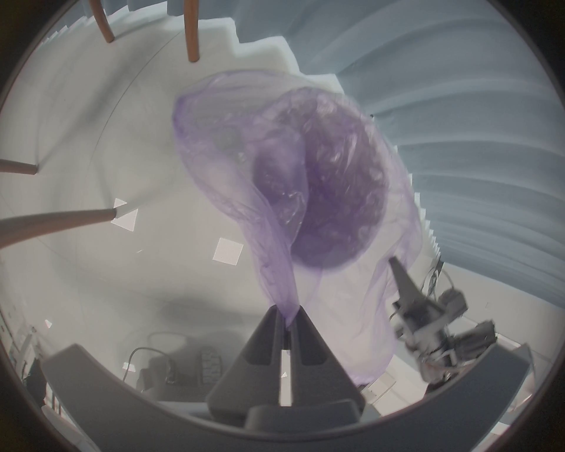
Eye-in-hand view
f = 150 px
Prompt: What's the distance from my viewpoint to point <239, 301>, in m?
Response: roughly 0.406 m

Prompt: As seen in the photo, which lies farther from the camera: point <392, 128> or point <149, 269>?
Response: point <392, 128>

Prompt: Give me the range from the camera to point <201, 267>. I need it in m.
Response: roughly 0.345 m

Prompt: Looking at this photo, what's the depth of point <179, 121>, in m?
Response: roughly 0.254 m

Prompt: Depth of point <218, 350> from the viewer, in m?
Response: roughly 0.399 m

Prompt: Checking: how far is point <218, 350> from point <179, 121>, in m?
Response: roughly 0.658 m

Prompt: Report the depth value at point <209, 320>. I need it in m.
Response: roughly 0.376 m

